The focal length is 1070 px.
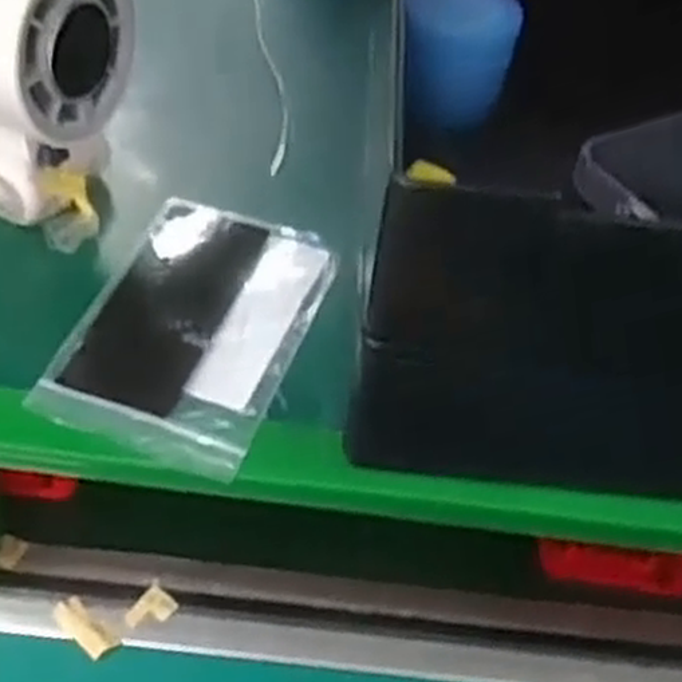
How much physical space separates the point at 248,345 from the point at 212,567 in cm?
11.2

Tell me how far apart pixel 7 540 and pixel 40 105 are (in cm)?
17.3

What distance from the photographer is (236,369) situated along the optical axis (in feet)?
1.146

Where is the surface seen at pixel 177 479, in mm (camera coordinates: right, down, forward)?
(-51, 43, 330)

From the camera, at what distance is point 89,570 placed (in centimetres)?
41.1

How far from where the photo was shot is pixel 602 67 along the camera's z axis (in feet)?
1.502

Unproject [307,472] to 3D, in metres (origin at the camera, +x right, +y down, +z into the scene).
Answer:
(-0.011, 0.043, 0.344)

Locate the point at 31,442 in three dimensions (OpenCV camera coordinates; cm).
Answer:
(-9.6, 3.2, 32.5)

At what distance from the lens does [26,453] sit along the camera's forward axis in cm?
32.7

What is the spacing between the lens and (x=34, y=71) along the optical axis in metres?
0.336

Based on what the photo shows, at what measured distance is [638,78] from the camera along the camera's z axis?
45.2 cm

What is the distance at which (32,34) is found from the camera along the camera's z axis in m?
0.332

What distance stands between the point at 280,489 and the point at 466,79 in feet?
0.456

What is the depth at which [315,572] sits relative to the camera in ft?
1.389

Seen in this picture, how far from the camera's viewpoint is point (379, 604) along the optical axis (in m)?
0.418

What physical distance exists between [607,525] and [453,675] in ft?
0.334
